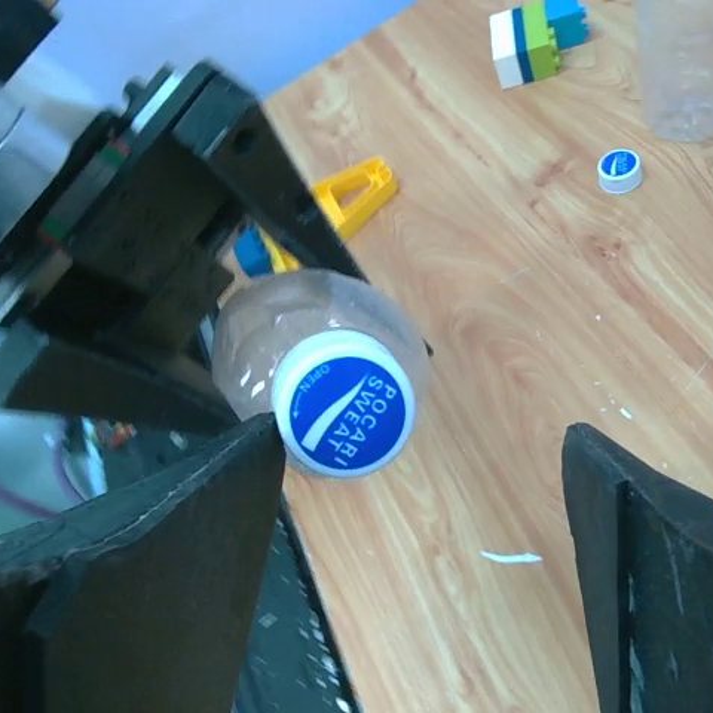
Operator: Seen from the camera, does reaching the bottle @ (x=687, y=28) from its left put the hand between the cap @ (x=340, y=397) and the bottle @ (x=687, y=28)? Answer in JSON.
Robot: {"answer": "yes"}
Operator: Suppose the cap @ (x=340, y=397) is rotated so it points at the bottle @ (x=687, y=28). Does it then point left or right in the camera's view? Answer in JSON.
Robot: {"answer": "right"}
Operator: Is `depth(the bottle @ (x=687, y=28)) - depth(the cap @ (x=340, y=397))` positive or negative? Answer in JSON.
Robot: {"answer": "positive"}
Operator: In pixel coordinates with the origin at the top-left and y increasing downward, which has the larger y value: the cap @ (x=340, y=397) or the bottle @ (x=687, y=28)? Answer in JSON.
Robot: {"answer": "the cap"}
